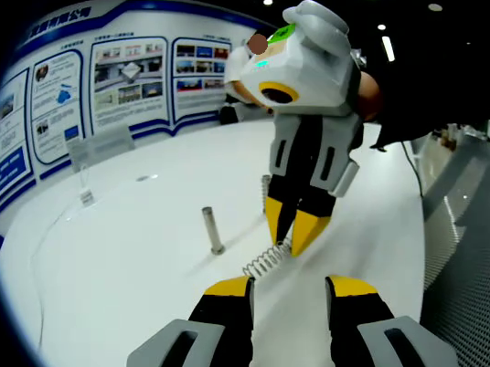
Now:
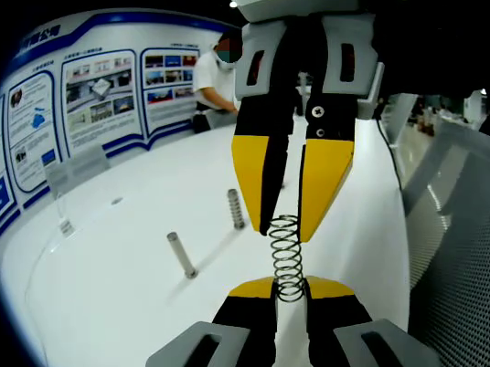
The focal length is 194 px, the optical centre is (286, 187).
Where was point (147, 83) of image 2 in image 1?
[177, 71]
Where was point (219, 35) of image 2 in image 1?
[253, 31]
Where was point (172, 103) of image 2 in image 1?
[201, 93]
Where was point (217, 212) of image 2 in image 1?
[246, 197]
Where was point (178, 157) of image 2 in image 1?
[207, 144]
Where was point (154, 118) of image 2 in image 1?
[181, 105]
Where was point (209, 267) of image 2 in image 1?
[237, 245]
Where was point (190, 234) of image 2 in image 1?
[219, 214]
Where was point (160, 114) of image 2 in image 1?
[188, 102]
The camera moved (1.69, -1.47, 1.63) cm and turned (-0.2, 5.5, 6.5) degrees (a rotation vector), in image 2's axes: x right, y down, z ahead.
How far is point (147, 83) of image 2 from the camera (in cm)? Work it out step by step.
Same point in image 1: (177, 71)
Lens distortion: too large to triangulate
Depth by eye ≈ 154.4 cm
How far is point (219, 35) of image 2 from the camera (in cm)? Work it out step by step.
Same point in image 1: (253, 31)
Lens distortion: too large to triangulate
Depth by eye ≈ 222.8 cm
